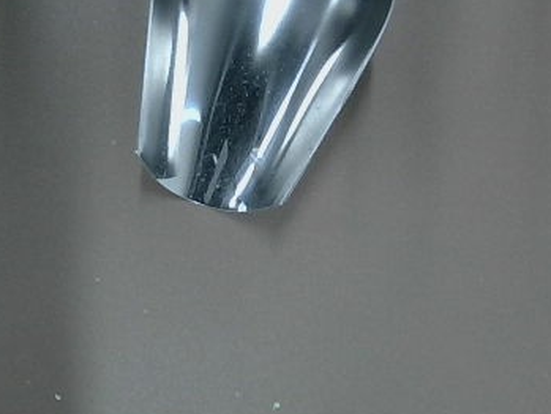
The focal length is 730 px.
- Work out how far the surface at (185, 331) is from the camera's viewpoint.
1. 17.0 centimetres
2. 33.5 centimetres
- 2
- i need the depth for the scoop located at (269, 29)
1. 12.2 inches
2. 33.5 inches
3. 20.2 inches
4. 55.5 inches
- 1
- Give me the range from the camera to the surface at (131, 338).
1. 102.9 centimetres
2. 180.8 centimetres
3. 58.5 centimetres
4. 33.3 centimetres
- 4
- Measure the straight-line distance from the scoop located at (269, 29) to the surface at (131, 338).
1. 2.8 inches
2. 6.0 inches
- 2
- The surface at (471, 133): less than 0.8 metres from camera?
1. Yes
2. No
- 1
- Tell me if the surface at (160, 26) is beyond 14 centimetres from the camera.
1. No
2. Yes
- 2
